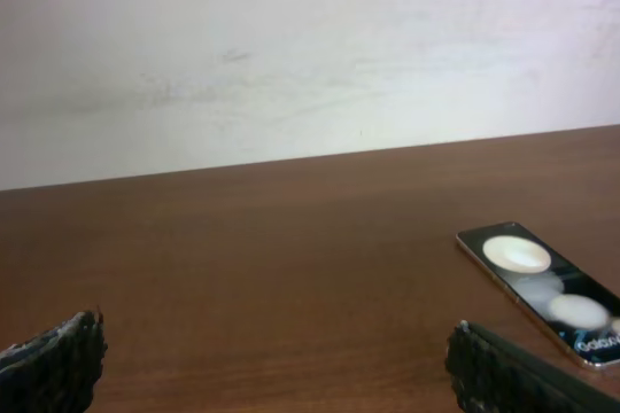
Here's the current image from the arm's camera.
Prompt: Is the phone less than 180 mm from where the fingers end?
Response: No.

